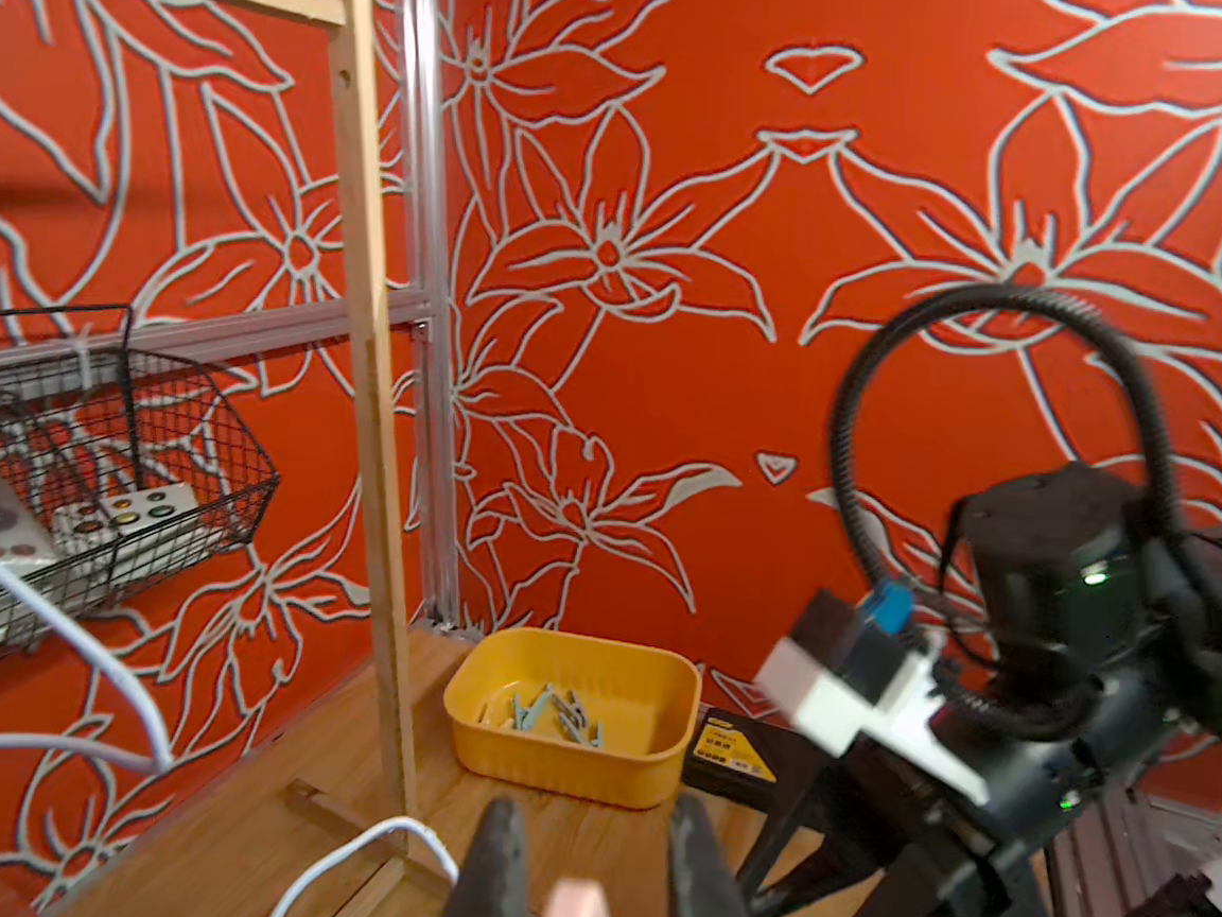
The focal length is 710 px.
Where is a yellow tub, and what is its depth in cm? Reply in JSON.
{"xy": [631, 684], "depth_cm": 78.5}
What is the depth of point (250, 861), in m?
0.596
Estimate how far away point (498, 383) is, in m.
0.904
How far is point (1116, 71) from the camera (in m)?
0.573
